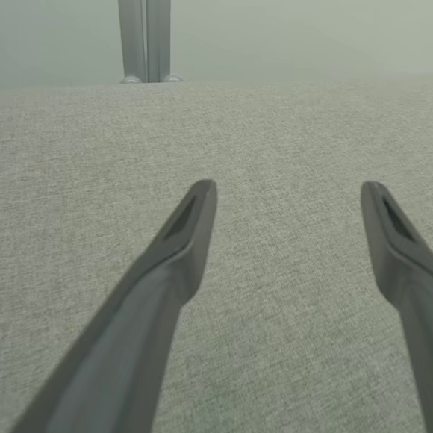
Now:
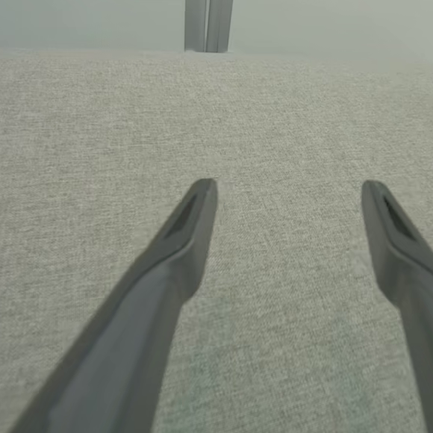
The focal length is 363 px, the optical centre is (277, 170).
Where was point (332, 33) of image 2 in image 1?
[275, 49]
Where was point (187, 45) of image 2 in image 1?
[127, 74]
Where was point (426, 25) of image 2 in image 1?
[366, 36]
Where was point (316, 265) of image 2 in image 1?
[225, 310]
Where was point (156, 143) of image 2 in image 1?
[63, 193]
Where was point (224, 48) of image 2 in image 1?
[166, 76]
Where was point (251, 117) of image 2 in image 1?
[170, 153]
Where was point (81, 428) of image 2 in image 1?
on the gripper
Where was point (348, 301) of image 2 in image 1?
[256, 346]
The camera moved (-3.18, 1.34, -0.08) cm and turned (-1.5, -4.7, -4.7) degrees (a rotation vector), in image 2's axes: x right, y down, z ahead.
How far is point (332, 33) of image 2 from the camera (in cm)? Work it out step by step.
Match in image 1: (275, 49)
Lens distortion: small
With the camera's turn undone = (275, 49) rotated by (1.5, 4.7, 4.7) degrees = (315, 39)
Disparity in x = 315 - 332 = -17 px
Pixels from centre = 315 - 277 = 38 px
Depth = (focal length * move right - pixels from centre * move ahead) / disparity = (363 * (-3.18) - 38 * (-0.08)) / (-17) = (-1154.34 - (-3.04)) / (-17) = -1151.3 / (-17) = 67.7 cm
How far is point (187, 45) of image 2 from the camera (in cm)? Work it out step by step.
Match in image 1: (127, 74)
Lens distortion: small
With the camera's turn undone = (127, 74) rotated by (1.5, 4.7, 4.7) degrees = (168, 56)
Disparity in x = 168 - 187 = -19 px
Pixels from centre = 168 - 277 = -109 px
Depth = (focal length * move right - pixels from centre * move ahead) / disparity = (363 * (-3.18) - (-109) * (-0.08)) / (-19) = (-1154.34 - 8.72) / (-19) = -1163.06 / (-19) = 61.2 cm
